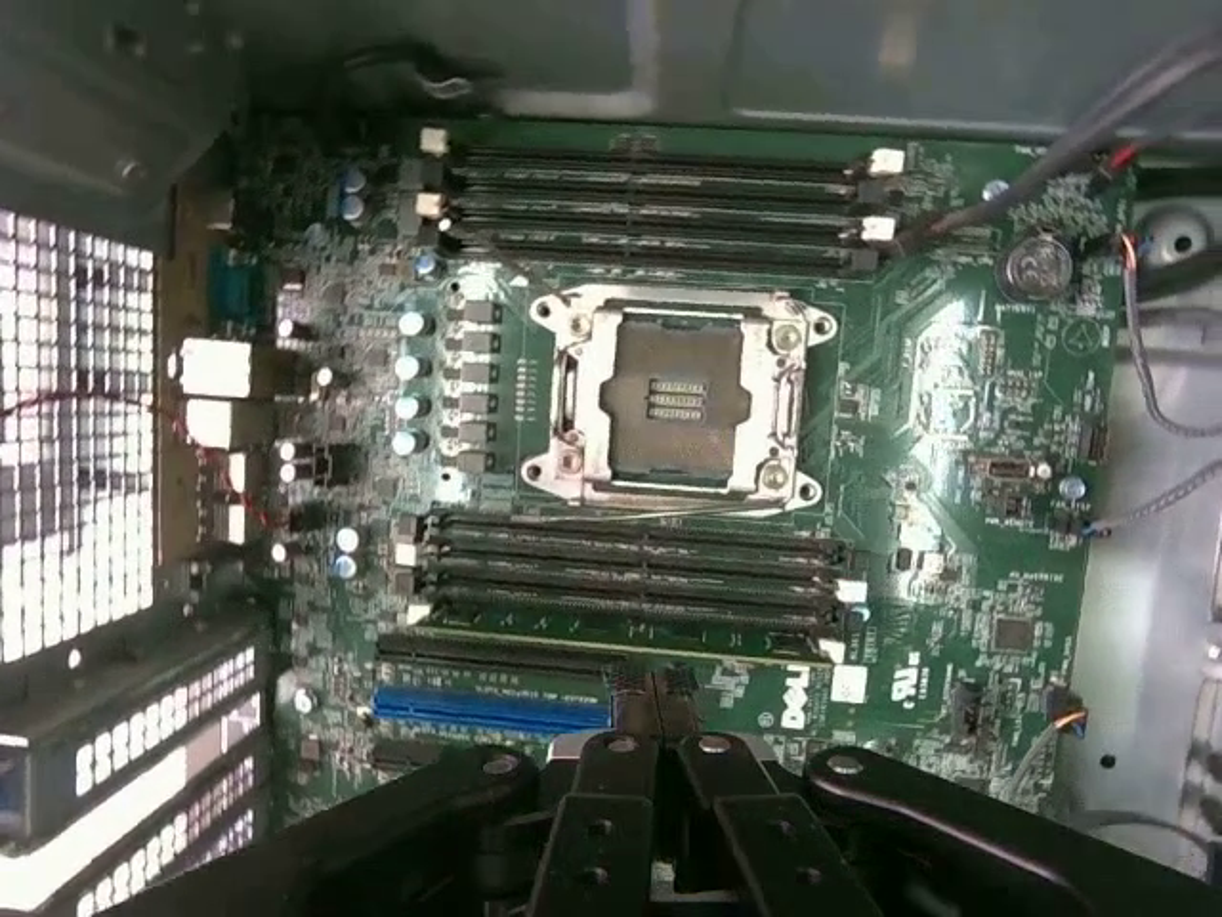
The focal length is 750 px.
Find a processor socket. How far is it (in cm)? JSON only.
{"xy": [676, 383], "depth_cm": 26.0}
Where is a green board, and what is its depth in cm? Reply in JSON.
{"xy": [951, 396], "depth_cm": 25.4}
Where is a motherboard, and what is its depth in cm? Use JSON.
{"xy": [642, 415], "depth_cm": 26.1}
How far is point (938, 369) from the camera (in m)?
0.25
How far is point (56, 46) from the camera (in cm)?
16.2
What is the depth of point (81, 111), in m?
0.18
